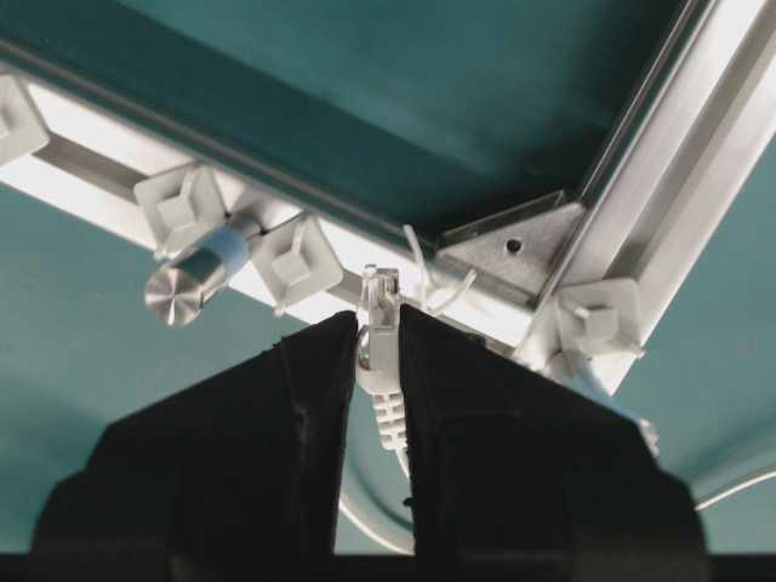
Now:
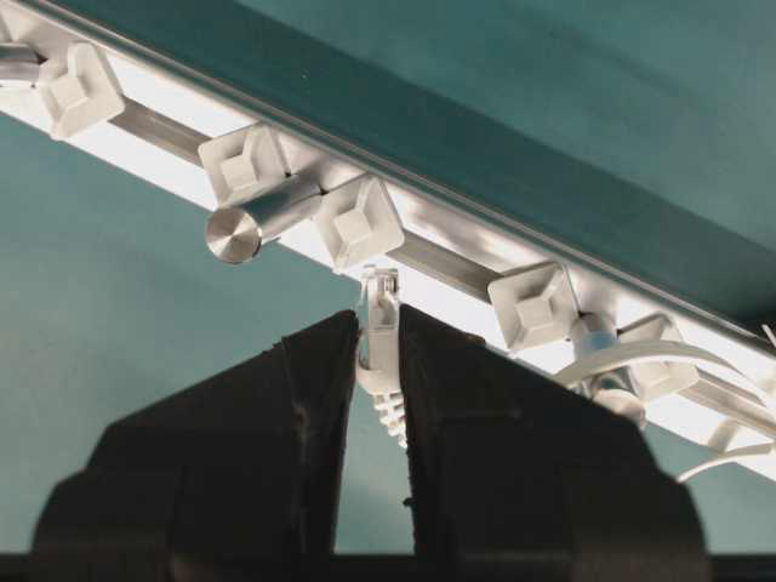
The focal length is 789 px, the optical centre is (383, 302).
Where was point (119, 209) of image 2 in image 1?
out of view
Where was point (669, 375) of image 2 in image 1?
[312, 274]
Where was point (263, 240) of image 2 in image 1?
moved
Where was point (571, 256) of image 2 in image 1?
[226, 160]
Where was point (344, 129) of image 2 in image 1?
[18, 34]
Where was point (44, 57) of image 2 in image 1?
out of view
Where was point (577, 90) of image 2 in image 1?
out of view
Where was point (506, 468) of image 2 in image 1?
on the gripper
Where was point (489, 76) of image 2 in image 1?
out of view
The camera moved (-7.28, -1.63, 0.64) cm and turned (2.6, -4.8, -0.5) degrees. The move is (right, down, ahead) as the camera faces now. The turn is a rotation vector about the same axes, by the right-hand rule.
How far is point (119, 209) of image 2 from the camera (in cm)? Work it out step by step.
In image 1: out of view, so can't triangulate
Estimated depth ≈ 24.8 cm
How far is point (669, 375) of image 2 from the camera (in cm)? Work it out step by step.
In image 1: (312, 274)
Lens distortion: small
Corrected for the turn = (312, 274) rotated by (-2.6, 4.8, 0.5) degrees = (378, 310)
Shift in x = 378 - 669 = -291 px
Pixels from centre = 378 - 383 = -5 px
Depth = (focal length · move right - pixels from centre · move ahead) / shift = (789 · (-7.28) - (-5) · 0.64) / (-291) = (-5743.92 - (-3.2)) / (-291) = -5740.72 / (-291) = 19.7 cm
